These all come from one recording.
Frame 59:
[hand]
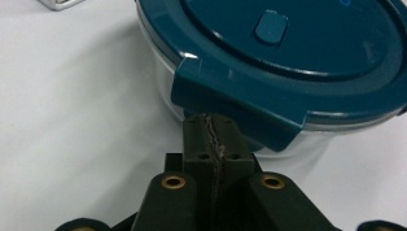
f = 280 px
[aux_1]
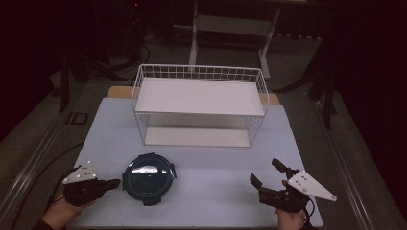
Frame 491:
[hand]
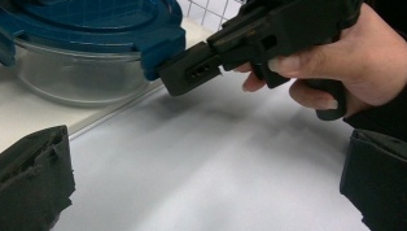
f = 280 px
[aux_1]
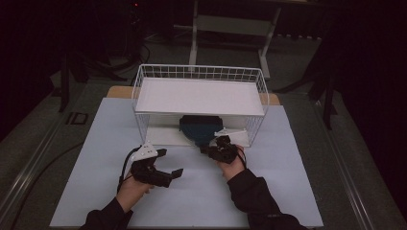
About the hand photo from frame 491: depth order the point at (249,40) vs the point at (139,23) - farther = point at (139,23)
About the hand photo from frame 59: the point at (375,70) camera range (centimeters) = 13
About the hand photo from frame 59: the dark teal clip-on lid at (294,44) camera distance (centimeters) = 13
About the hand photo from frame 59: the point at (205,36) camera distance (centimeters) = 11
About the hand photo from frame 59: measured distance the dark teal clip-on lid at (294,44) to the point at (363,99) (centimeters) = 4
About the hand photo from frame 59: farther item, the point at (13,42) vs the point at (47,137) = point at (13,42)
